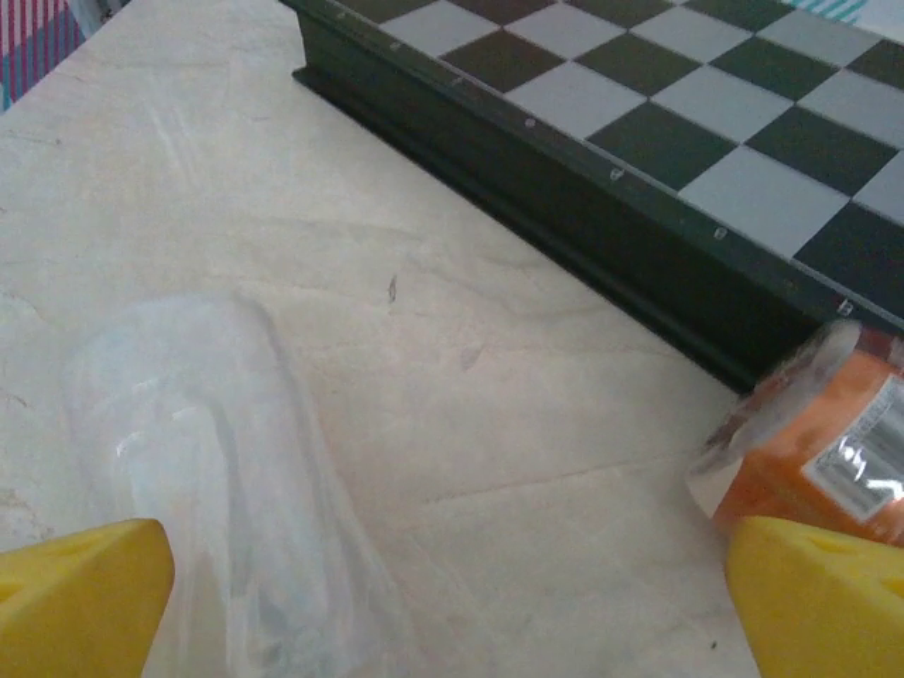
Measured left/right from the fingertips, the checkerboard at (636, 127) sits 2.8 inches to the right.
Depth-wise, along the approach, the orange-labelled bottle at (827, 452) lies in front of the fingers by 0.7 inches.
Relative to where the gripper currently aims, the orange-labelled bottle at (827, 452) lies 2.9 inches to the right and 0.2 inches up.
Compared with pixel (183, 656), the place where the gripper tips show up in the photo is higher.
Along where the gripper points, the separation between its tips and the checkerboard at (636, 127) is 5.8 inches.
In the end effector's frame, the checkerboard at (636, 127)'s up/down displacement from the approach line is 2.1 inches up.
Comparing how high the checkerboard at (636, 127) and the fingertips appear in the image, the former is higher.
